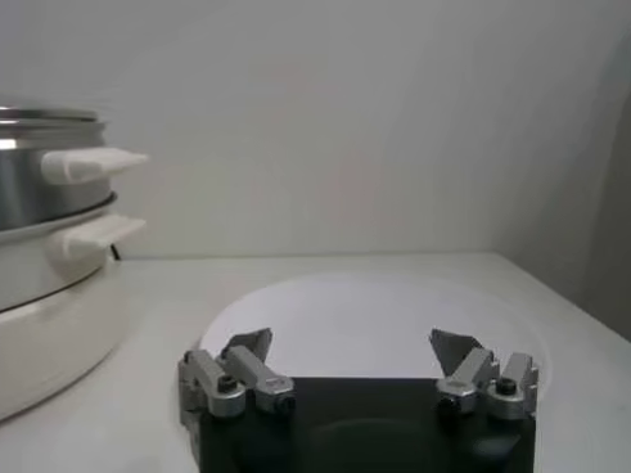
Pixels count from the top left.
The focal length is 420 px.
### How far does point x=578, y=321 lie from the point of view of this shot?
about 46.4 cm

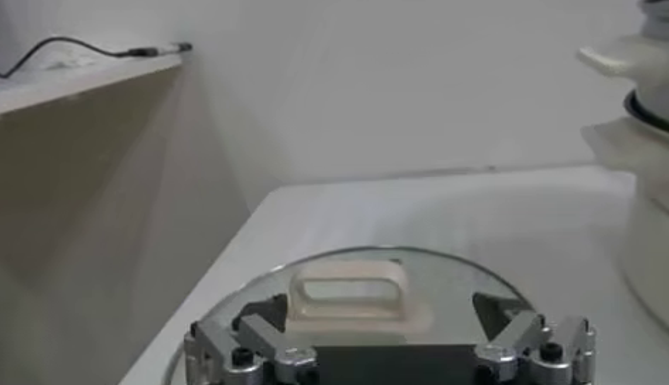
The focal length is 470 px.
### How far does point x=154, y=159 lie from the point of view of this shot?
about 72.5 cm

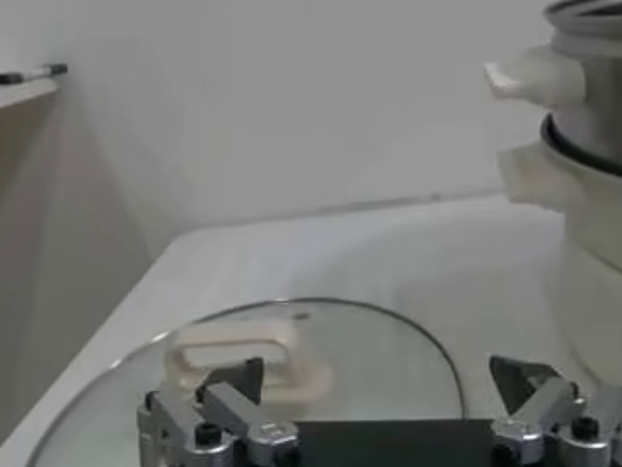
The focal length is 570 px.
### How far does point x=602, y=274 lie from the point of view of this shot?
about 30.3 cm

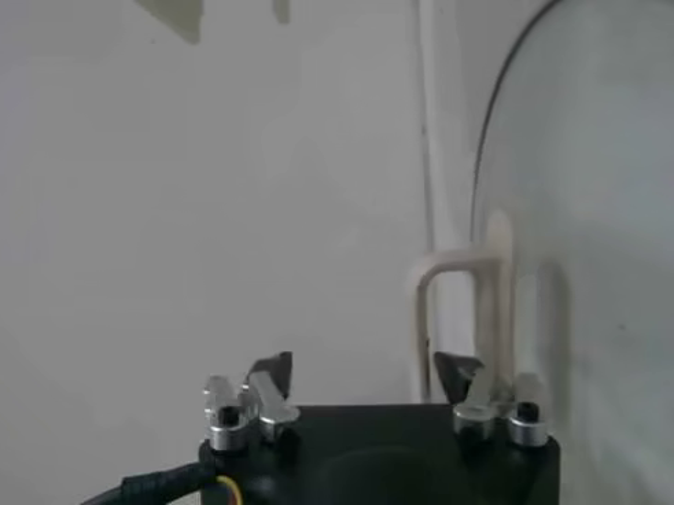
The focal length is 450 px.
### How far does point x=114, y=453 lie from the point of view of this shot?
about 62.0 cm

